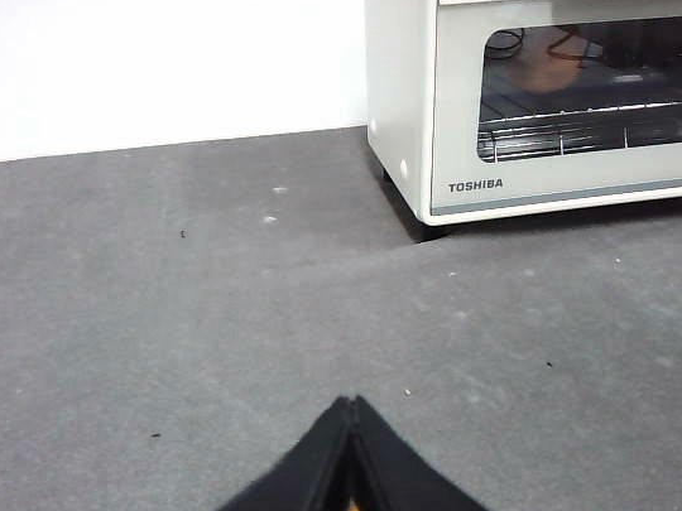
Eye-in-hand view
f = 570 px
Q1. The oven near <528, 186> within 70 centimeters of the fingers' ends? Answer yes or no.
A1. yes

